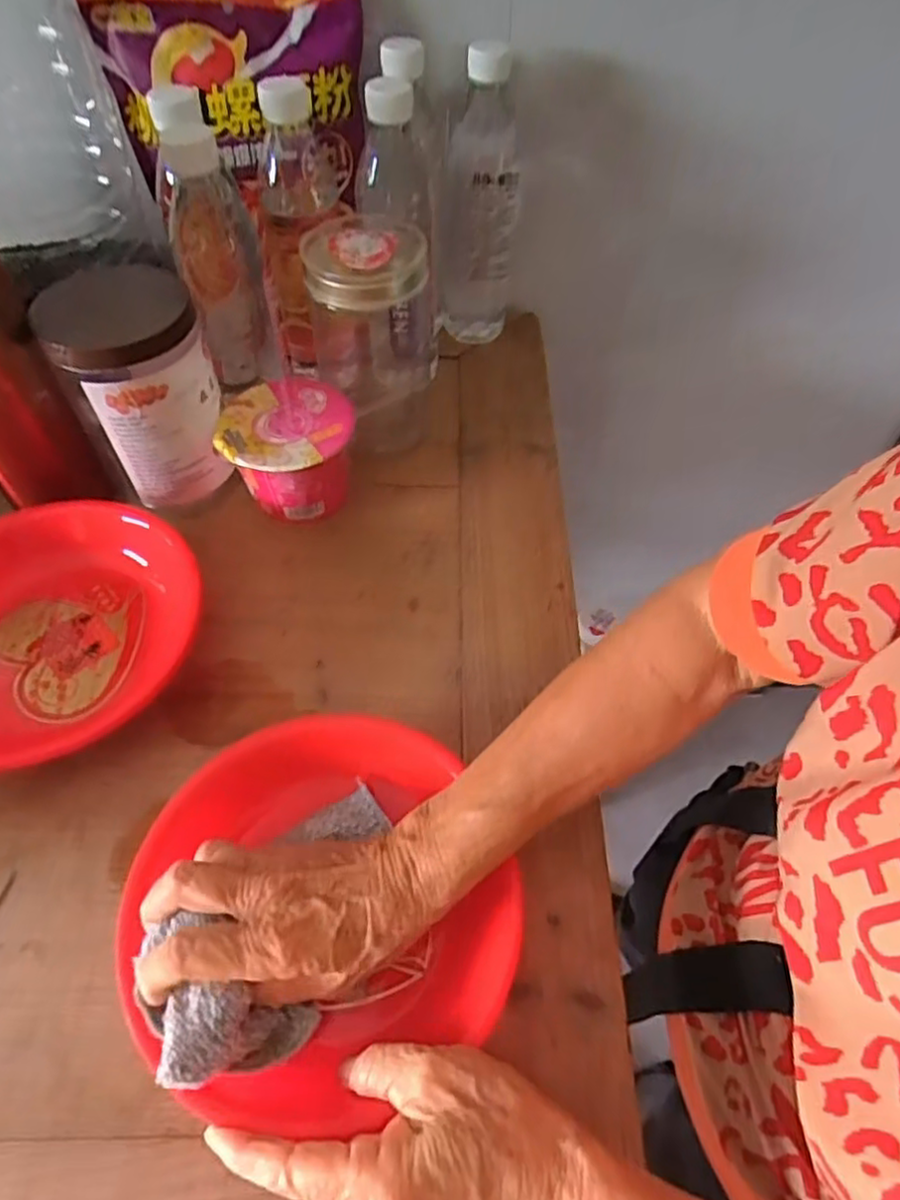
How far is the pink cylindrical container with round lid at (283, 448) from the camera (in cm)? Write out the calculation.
Edge pixels: (285, 376), (286, 520)
True size ≈ 10.9 cm
Size in the image = sqrt((286 - 285)^2 + (520 - 376)^2) = 144 px
Focal length ≈ 680 px
Distance = focal length * true size / size in the image = 680 * 10.9 / 144 = 51.5 cm
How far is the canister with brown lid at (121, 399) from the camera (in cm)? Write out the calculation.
Edge pixels: (88, 267), (205, 501)
True size ≈ 18.1 cm
Size in the image = sqrt((205 - 88)^2 + (501 - 267)^2) = 262 px
Distance = focal length * true size / size in the image = 680 * 18.1 / 262 = 47.0 cm
